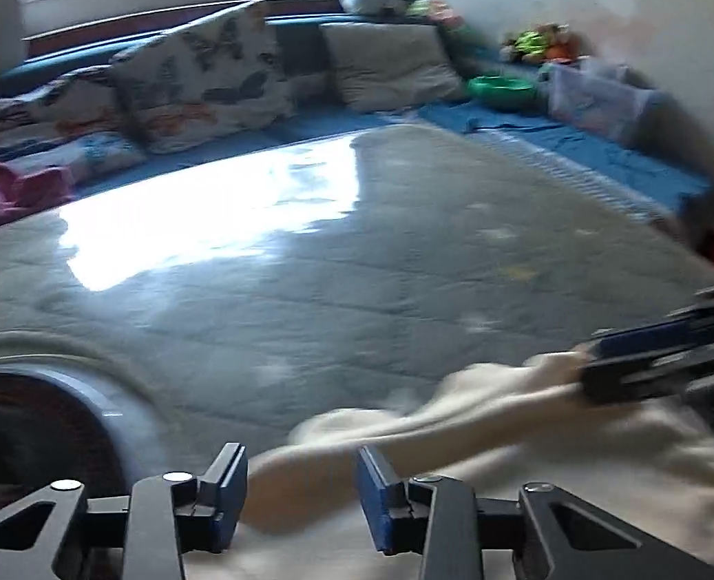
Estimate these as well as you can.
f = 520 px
**Question:** Where along the depth axis is the blue sofa at pixel column 304, row 52, counting from the camera?
**Answer:** roughly 196.0 centimetres

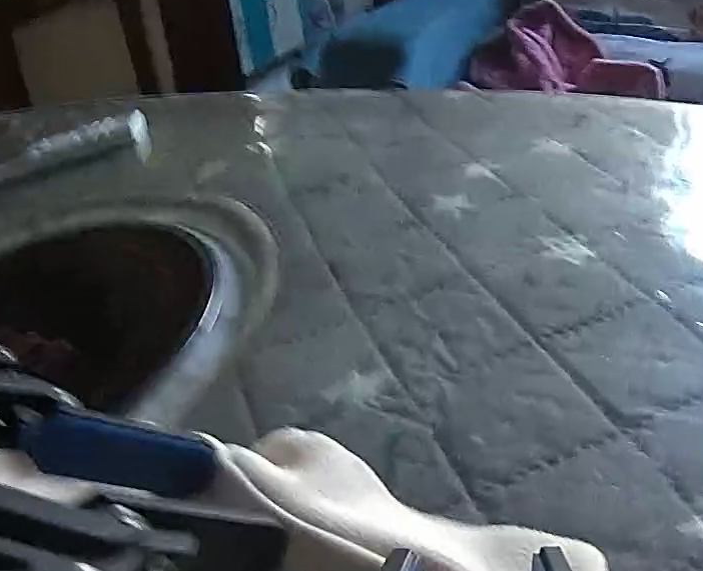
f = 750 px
**Question:** Where along the depth axis is the remote at pixel column 66, row 144, counting from the camera?
**Answer:** roughly 57.0 centimetres

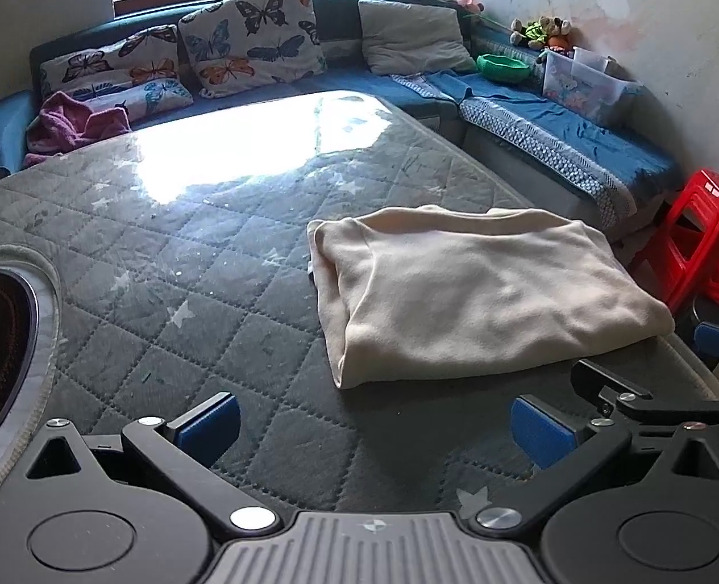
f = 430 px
**Question:** Where along the depth axis is the cream garment at pixel column 477, row 293, counting from the camera?
**Answer:** roughly 29.1 centimetres

